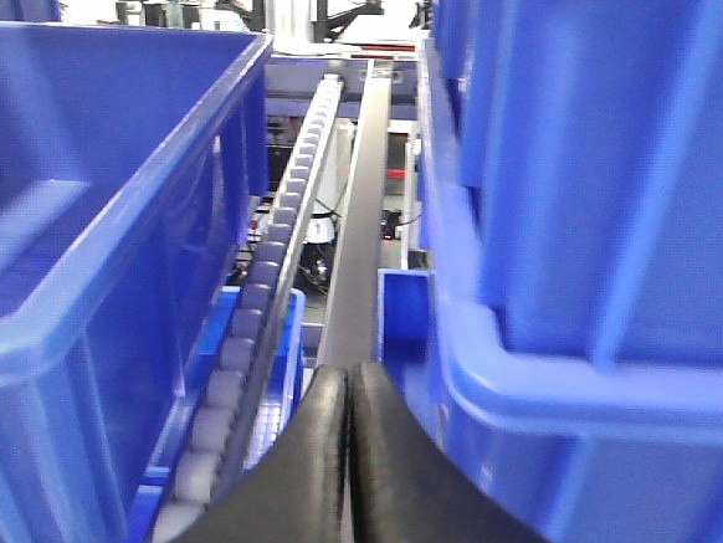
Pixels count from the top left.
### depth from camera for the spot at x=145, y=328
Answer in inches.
The depth is 13.1 in.

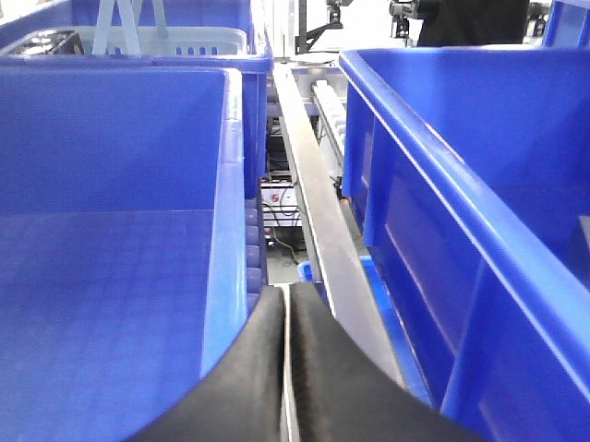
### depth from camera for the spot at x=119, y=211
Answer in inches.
The depth is 19.2 in.

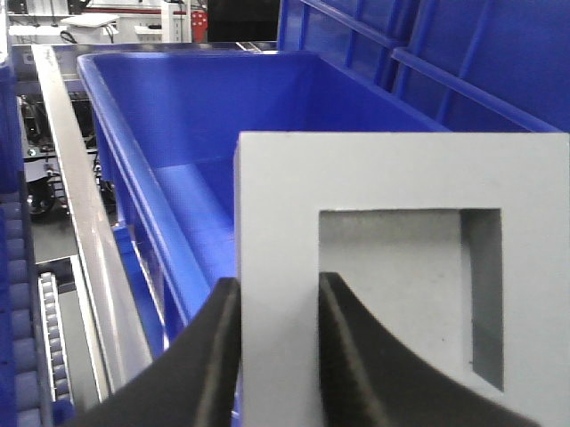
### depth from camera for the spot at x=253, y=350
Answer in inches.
The depth is 4.2 in.

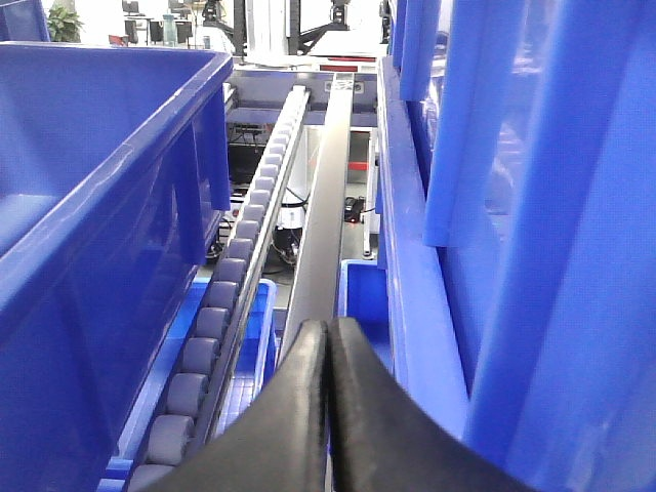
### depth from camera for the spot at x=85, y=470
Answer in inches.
The depth is 10.9 in.

